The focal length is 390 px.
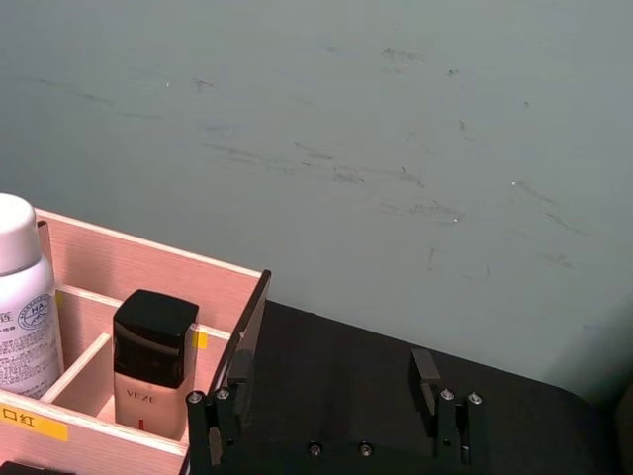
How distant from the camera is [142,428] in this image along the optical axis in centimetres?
22.5

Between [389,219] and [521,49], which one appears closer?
[521,49]

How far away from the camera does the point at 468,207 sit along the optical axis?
0.386m

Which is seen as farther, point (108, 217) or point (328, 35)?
point (108, 217)

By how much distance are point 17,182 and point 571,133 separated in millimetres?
601

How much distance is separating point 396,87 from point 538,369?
367mm

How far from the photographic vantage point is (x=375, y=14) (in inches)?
12.81

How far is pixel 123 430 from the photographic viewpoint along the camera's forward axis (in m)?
0.185

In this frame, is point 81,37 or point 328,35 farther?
point 81,37

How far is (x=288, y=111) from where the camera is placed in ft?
1.228

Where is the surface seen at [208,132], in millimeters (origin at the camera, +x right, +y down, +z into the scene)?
(-108, -108, 398)

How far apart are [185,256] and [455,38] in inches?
11.02

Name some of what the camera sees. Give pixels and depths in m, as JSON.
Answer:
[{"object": "beige black-capped bottle", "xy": [147, 371], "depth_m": 0.206}]

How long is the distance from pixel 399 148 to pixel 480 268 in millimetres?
157

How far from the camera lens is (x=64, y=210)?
47.4 cm

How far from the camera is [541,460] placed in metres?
0.354

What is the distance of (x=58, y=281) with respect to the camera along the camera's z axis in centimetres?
29.9

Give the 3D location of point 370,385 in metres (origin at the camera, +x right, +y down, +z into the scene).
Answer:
(0.055, 0.145, 0.380)
